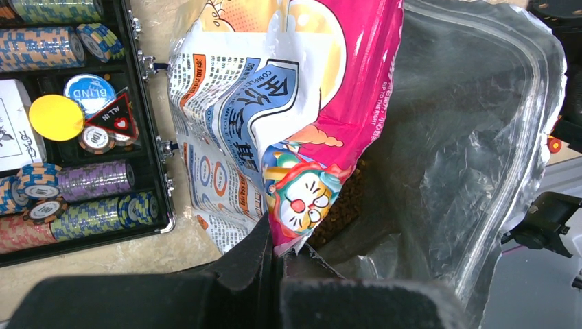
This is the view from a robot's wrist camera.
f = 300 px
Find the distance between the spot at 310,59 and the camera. It's 4.3 in away.
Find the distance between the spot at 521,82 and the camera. It's 6.0 in away.
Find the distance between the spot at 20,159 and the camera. It's 12.4 in away.
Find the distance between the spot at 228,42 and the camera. It's 5.9 in away.
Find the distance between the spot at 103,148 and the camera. It's 13.5 in away.
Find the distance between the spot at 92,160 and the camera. It's 13.4 in away.
